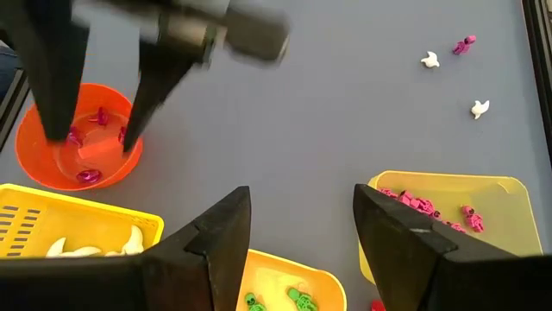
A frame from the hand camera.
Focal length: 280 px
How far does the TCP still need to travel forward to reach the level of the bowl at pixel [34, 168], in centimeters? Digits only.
16.1
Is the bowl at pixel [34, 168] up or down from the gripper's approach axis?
down
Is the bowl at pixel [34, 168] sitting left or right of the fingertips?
left
